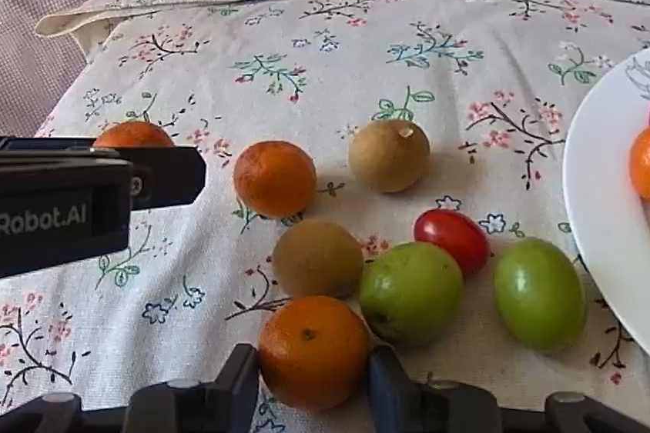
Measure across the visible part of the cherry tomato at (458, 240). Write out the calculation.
Physical span ≈ 2.6 cm
Edges: (422, 213), (485, 261)
Span in the image = sqrt((485 - 422)^2 + (261 - 213)^2) = 79 px
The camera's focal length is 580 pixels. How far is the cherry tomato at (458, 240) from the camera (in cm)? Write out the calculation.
Distance = focal length * physical span / span in the image = 580 * 2.6 / 79 = 19.1 cm
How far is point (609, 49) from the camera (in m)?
0.252
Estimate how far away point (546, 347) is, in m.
0.154
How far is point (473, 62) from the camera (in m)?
0.259
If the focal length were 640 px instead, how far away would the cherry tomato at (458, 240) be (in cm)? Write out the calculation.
Distance = focal length * physical span / span in the image = 640 * 2.6 / 79 = 21.1 cm
